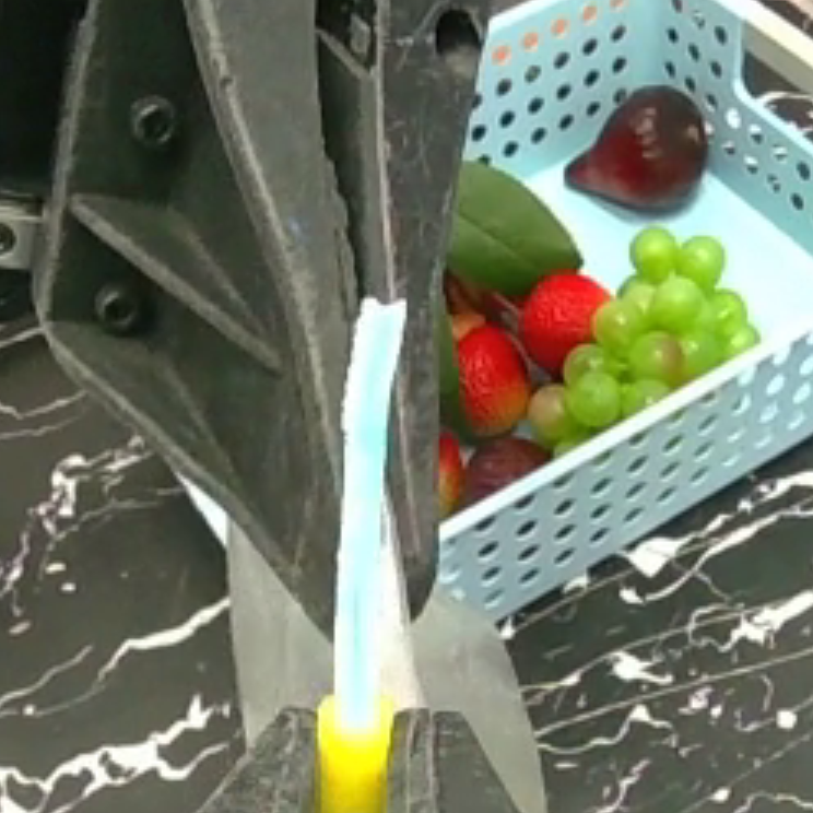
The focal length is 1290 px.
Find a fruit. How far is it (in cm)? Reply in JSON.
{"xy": [647, 158], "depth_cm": 54.2}
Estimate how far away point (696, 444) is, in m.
0.444
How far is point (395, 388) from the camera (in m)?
0.165
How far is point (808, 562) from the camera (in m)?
0.469
